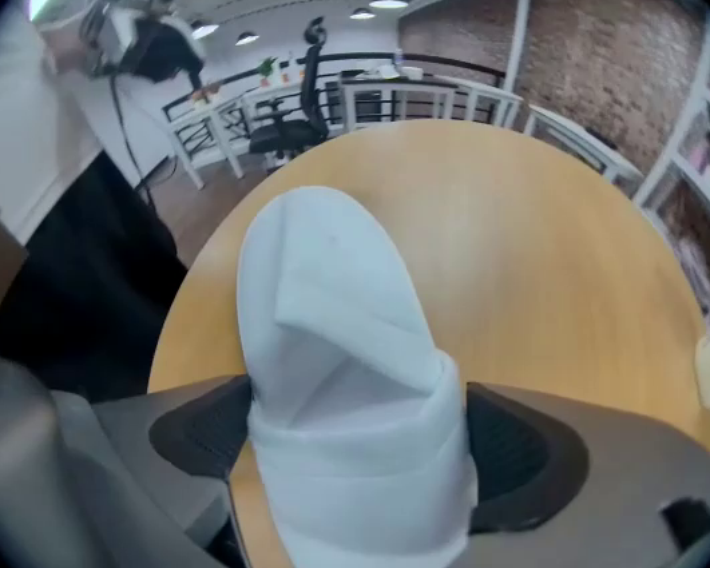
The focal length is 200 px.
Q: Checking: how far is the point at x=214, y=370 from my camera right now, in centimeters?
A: Roughly 12.4 cm from the viewpoint.
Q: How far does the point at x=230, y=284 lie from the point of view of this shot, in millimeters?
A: Estimated at 167 mm.
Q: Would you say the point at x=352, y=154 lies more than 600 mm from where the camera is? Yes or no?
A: No.
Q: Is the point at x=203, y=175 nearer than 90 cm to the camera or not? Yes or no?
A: No.
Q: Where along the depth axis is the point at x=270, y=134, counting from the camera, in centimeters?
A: Its depth is about 119.9 cm.
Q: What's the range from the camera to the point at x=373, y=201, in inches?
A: 9.0 in or so.
